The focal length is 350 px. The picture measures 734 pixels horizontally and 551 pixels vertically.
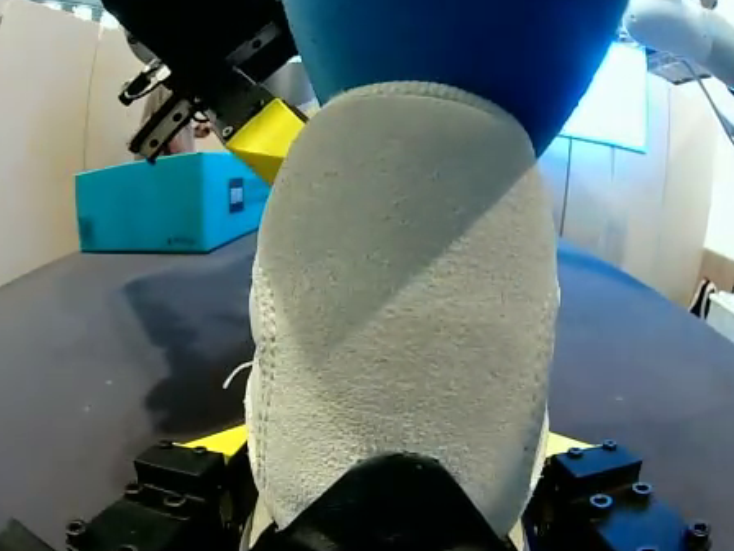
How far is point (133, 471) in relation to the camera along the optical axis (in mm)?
105

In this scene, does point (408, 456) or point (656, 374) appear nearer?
point (408, 456)

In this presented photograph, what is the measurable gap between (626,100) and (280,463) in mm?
2181

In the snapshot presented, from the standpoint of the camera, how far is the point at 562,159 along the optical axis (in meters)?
1.888

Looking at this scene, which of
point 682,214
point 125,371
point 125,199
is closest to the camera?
point 125,371

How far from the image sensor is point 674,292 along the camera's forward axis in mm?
1914

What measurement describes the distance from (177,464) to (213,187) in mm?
453

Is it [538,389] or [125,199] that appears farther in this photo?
[125,199]

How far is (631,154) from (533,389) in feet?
8.169

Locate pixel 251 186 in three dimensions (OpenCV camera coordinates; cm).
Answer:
(-20.5, -15.9, 57.7)

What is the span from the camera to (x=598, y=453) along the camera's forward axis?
0.232 ft

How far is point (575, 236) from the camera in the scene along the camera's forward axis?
200.2 centimetres

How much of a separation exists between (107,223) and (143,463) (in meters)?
0.548

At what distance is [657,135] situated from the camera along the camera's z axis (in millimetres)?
1585

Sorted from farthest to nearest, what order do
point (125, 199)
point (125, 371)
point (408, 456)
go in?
1. point (125, 199)
2. point (125, 371)
3. point (408, 456)

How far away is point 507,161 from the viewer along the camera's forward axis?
2.37 inches

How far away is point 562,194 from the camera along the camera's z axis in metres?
1.956

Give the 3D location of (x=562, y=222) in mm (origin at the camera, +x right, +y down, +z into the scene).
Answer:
(1282, -369, 2011)

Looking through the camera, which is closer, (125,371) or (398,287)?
(398,287)

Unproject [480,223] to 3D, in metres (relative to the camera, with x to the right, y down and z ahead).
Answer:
(0.021, -0.010, 0.060)

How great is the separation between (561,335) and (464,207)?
23.4 cm

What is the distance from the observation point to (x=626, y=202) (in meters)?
1.801
